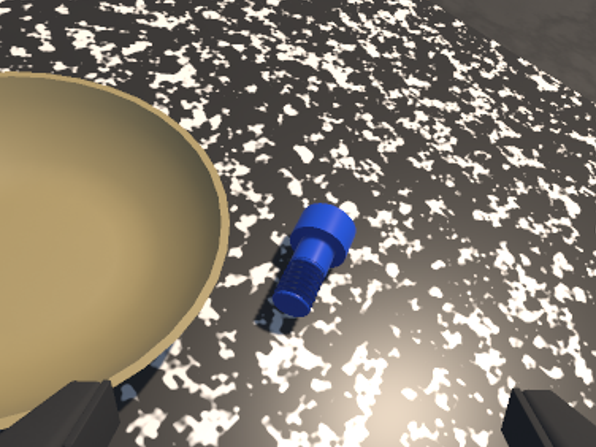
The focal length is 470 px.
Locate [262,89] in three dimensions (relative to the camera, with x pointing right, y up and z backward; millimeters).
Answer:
(-20, 73, -273)

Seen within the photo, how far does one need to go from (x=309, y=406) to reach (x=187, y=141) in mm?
114

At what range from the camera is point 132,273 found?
184mm

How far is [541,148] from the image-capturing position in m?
0.291

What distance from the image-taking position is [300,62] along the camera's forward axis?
29.6 cm

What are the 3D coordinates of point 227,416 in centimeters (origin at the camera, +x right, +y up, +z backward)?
(-2.5, -6.7, -16.0)

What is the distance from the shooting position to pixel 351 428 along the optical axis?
0.165 metres

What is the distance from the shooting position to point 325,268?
18.7cm

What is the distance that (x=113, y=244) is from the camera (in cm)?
19.0

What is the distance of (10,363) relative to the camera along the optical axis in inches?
6.02

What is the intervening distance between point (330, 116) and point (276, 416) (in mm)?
168

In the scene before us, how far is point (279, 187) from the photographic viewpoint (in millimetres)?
231
